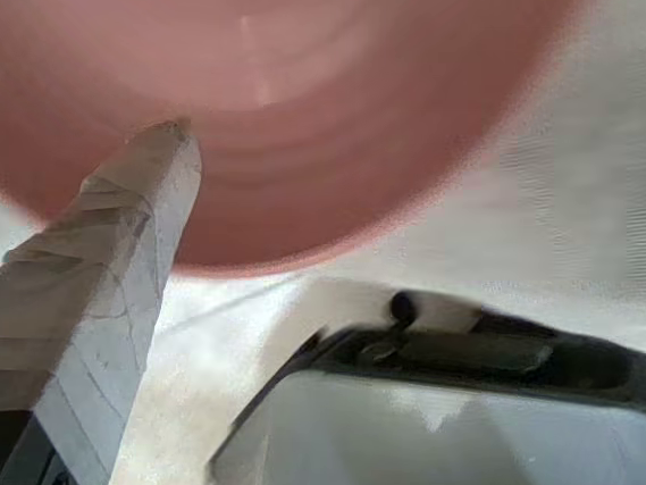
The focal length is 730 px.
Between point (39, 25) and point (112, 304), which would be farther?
point (39, 25)

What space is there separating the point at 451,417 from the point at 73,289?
1.239 ft

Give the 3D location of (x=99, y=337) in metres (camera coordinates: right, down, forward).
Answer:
(-0.026, 0.011, 0.092)

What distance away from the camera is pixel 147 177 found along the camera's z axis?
4.43 inches

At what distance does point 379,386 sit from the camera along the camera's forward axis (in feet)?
1.507

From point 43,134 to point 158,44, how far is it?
38 millimetres

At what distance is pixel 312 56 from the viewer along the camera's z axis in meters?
0.157

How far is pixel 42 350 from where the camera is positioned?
84mm

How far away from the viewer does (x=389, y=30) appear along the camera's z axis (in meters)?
0.144

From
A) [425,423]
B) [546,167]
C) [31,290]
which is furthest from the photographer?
[425,423]

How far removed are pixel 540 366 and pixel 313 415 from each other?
0.505 feet

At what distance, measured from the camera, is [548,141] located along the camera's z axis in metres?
0.133

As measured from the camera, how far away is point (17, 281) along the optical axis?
9.4 cm

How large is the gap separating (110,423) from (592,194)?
91mm

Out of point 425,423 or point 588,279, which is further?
point 425,423

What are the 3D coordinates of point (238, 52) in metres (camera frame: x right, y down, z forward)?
(-0.018, -0.043, 0.165)

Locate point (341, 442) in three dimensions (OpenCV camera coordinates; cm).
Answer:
(1.4, 13.0, 49.2)

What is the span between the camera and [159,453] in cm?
96.4

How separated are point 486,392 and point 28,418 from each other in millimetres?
374

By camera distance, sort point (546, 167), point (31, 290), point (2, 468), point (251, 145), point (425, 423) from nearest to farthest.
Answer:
point (2, 468) → point (31, 290) → point (546, 167) → point (251, 145) → point (425, 423)

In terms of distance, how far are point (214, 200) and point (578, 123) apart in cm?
8.4

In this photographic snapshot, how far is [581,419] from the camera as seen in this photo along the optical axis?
39.5 centimetres

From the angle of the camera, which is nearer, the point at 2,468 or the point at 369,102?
the point at 2,468
